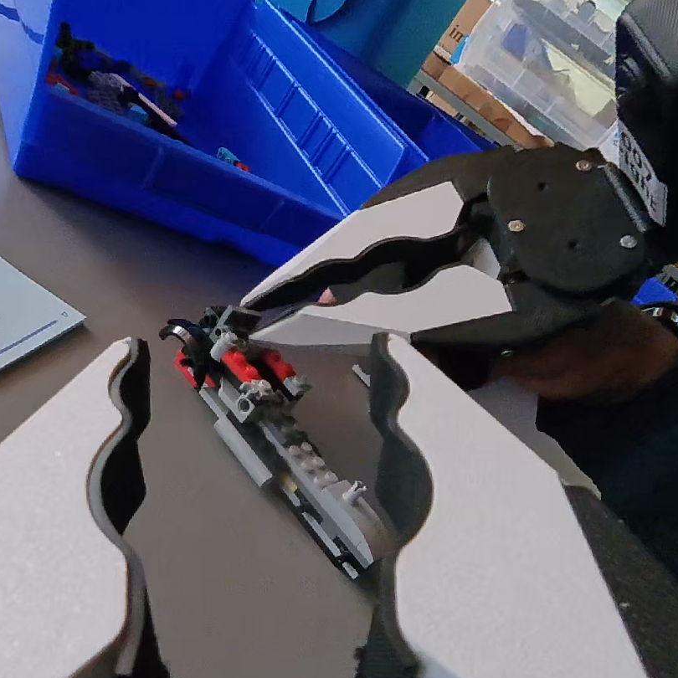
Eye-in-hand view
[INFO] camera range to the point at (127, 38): 564 mm
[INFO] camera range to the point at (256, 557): 228 mm
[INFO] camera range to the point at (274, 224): 396 mm
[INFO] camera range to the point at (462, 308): 270 mm
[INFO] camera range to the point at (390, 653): 69 mm
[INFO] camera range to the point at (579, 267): 275 mm
